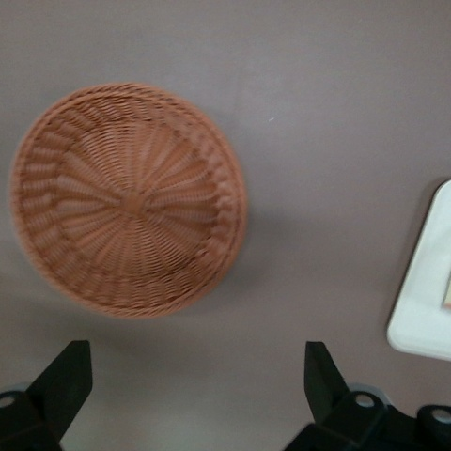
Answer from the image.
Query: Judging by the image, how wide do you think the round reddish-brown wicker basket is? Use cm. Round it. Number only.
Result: 29
